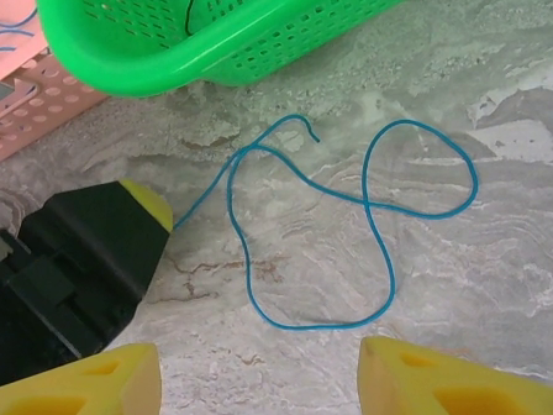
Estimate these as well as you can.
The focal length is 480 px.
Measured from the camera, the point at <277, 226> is 262 mm away.
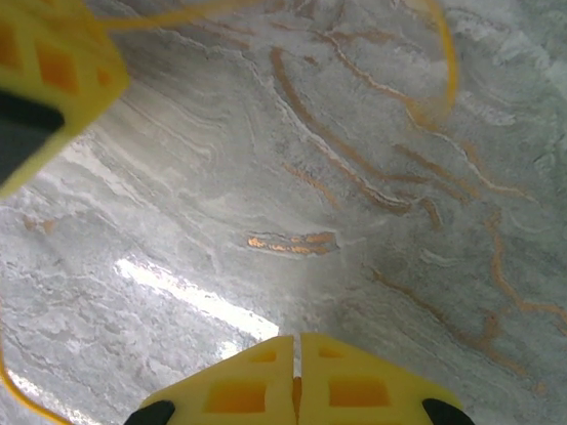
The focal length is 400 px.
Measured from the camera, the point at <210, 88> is 107 mm away.
